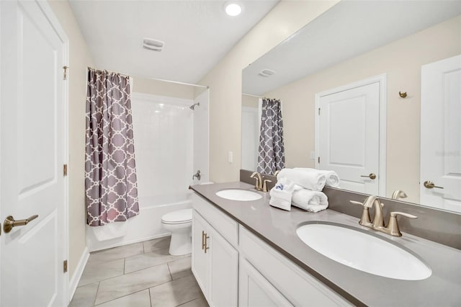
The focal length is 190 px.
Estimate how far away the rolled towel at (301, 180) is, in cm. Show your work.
Opposite edges: (278, 173), (325, 183)
Real span ~ 29.3 cm
Apparent span = sqrt((325 - 278)**2 + (183 - 173)**2) = 48 px
Distance = focal length * real span / apparent span = 190 * 29.3 / 48 = 116.0 cm
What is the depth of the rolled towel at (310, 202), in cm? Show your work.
Opposite edges: (291, 197), (328, 203)
Real span ~ 21.3 cm
Apparent span = sqrt((328 - 291)**2 + (203 - 197)**2) = 37 px
Distance = focal length * real span / apparent span = 190 * 21.3 / 37 = 109.4 cm
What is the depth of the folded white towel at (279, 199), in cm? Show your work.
Opposite edges: (269, 195), (291, 201)
Real span ~ 13.7 cm
Apparent span = sqrt((291 - 269)**2 + (201 - 195)**2) = 23 px
Distance = focal length * real span / apparent span = 190 * 13.7 / 23 = 113.2 cm
